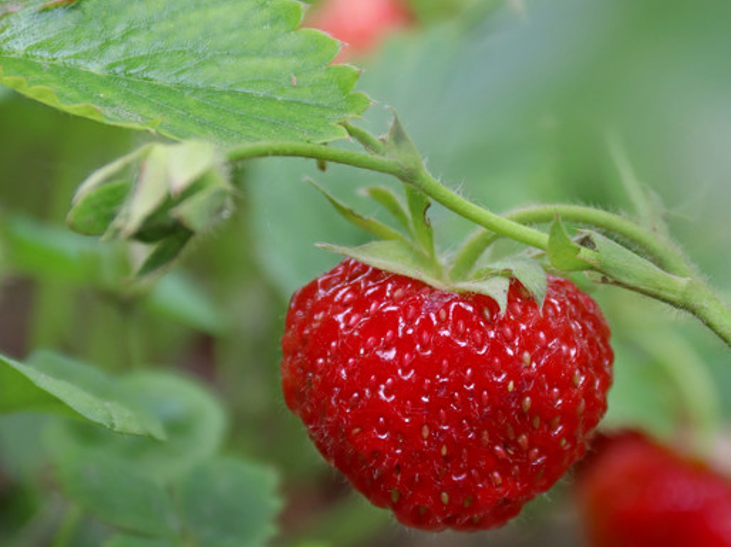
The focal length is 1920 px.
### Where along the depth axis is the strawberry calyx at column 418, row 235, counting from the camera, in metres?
0.170 metres from the camera.

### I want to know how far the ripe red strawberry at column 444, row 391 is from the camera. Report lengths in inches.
Somewhere near 6.5 inches.

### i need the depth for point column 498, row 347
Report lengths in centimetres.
It's roughly 16.4 centimetres from the lens.

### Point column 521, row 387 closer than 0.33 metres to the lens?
Yep.

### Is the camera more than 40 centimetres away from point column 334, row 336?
Nope.

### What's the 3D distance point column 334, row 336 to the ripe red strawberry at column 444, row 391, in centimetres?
roughly 1.1 centimetres

